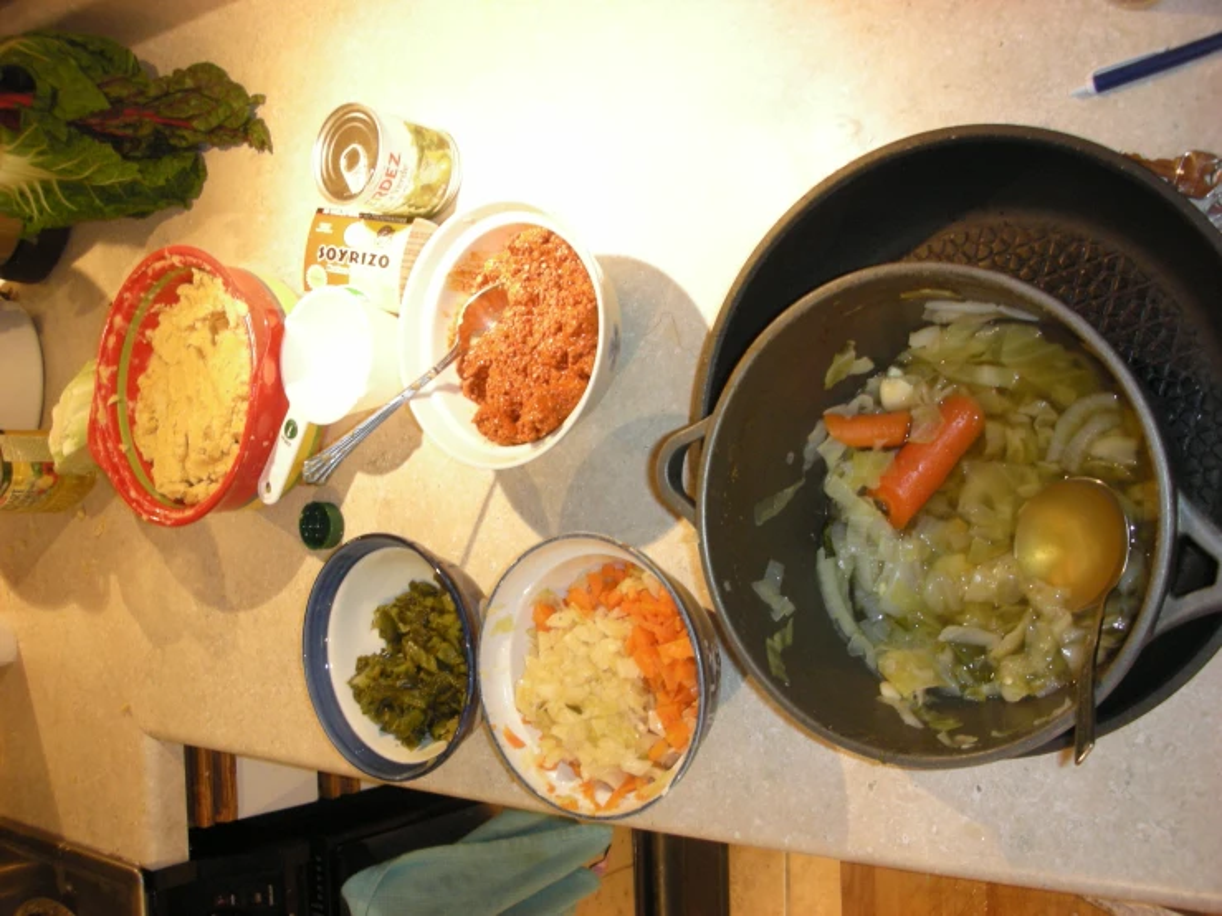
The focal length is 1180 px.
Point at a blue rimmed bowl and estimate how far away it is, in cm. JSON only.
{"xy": [358, 637], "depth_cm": 77.0}
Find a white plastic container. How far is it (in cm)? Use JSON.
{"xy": [442, 313], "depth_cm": 69.5}
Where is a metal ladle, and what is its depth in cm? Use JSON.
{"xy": [1077, 567], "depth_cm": 53.6}
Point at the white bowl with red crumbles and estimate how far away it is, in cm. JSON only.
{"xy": [508, 356], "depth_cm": 67.8}
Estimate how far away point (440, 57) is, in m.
0.764
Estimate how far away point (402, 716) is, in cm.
74.0
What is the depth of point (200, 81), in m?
0.840
